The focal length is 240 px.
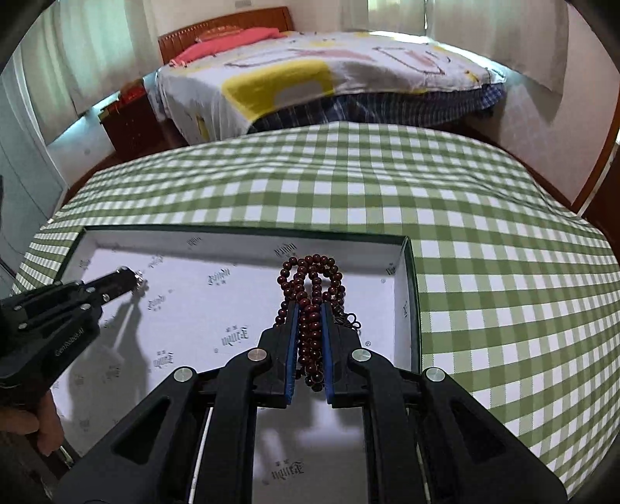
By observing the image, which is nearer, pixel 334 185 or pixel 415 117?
pixel 334 185

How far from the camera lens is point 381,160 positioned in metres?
0.269

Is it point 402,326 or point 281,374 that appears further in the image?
point 402,326

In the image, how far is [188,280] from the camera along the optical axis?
170mm

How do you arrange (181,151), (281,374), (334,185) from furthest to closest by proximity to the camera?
1. (181,151)
2. (334,185)
3. (281,374)

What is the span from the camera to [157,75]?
129.5cm

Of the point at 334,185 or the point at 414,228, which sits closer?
the point at 414,228

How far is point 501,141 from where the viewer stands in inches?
39.56

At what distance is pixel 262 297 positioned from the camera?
0.157m

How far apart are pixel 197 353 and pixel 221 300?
42 millimetres

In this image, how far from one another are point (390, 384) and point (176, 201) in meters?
0.259

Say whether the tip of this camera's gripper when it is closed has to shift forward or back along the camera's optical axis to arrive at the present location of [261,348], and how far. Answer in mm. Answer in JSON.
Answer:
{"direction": "back", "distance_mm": 44}

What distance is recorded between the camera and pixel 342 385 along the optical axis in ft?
0.221

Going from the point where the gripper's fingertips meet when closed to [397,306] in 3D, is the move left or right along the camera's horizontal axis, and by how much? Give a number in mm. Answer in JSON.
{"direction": "right", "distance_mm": 53}

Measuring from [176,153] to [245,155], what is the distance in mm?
166

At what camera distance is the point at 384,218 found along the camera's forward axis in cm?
18.3

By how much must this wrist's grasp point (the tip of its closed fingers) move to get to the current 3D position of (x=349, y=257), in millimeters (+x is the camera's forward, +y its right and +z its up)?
(22, 24, 32)

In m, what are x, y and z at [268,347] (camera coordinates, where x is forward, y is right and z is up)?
(0.086, -0.016, -0.037)

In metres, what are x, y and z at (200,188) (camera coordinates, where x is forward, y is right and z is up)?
(0.231, -0.117, 0.066)

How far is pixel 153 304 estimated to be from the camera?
15.9 centimetres

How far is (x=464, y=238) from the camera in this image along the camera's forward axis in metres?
0.169

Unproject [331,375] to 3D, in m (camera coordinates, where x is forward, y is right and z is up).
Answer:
(0.072, 0.007, -0.042)

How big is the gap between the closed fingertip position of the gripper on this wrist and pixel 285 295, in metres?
0.021

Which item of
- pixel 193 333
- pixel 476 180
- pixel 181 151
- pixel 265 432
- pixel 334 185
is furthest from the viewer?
pixel 181 151

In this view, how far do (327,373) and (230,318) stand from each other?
9.6cm

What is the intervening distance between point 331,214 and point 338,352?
0.130m

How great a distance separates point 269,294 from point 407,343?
93 mm
